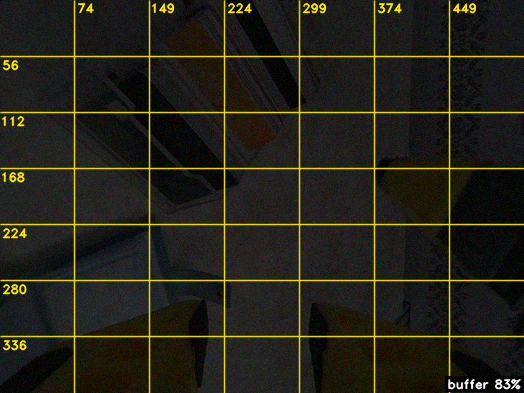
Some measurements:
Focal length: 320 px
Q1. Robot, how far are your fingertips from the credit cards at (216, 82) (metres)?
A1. 0.137 meters

